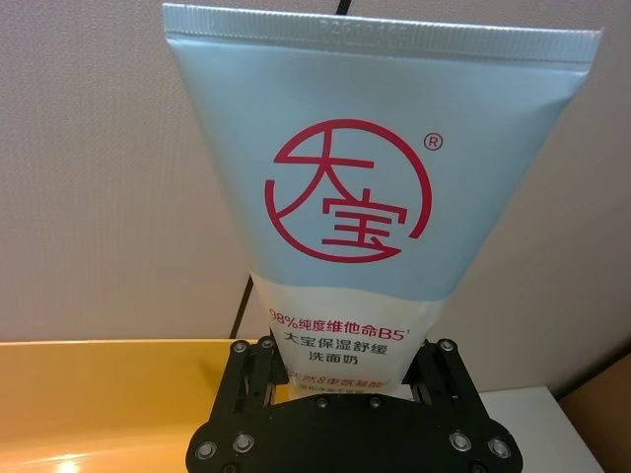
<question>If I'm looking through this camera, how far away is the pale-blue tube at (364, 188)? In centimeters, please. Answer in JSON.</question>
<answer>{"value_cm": 7.6}</answer>
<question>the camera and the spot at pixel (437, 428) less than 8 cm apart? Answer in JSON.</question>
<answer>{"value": false}</answer>
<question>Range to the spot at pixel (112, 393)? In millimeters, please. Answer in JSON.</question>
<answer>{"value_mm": 256}</answer>
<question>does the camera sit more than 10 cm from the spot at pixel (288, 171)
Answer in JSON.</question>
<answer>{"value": false}</answer>
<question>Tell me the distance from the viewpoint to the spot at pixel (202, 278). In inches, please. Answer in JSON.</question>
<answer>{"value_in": 8.4}</answer>
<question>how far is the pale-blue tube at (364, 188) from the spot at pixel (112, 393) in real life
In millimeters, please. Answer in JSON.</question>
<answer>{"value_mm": 257}</answer>
